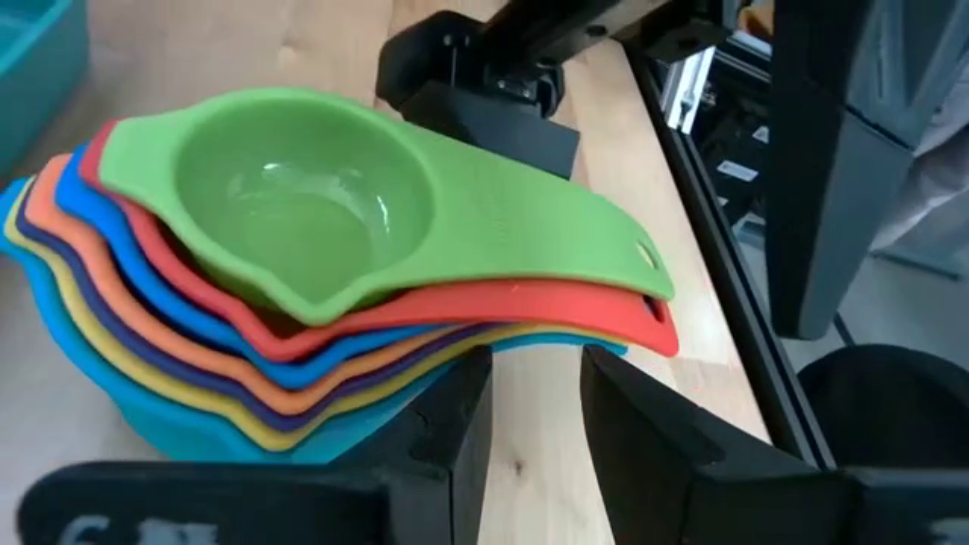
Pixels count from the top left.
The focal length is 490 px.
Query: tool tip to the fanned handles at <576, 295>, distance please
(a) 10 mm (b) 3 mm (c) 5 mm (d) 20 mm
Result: d
